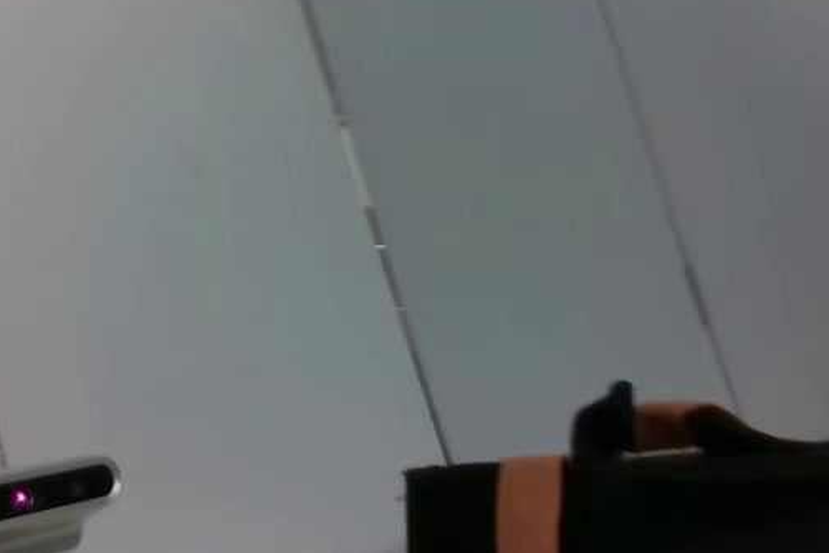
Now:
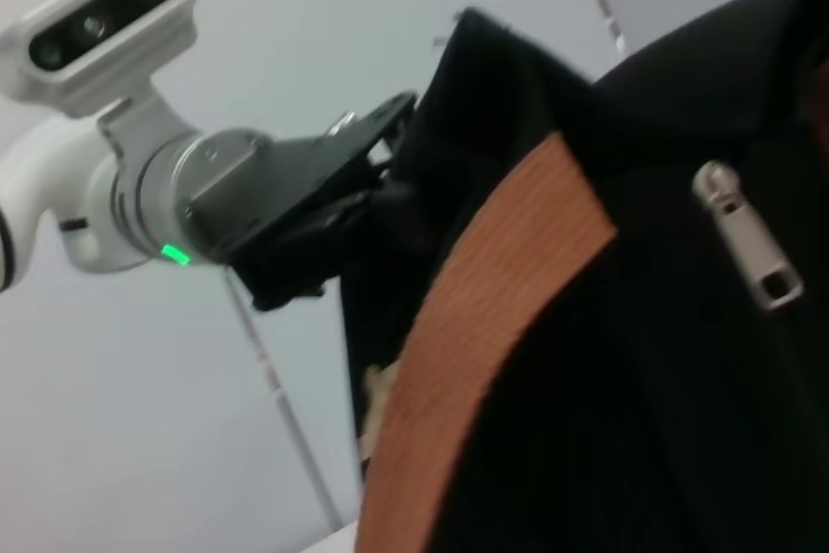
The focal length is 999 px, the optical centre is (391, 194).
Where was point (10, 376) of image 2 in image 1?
out of view
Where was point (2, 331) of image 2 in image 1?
out of view
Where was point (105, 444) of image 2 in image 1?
out of view
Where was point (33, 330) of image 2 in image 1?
out of view
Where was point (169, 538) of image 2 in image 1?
out of view
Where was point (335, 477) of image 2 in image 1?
out of view
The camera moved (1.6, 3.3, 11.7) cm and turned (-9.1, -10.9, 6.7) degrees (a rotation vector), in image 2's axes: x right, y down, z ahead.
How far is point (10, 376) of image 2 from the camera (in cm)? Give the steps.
Same point in image 1: out of view, so can't triangulate
Estimated depth ~ 77.8 cm
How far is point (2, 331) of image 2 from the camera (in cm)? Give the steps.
Same point in image 1: out of view, so can't triangulate
Estimated depth ~ 77.7 cm
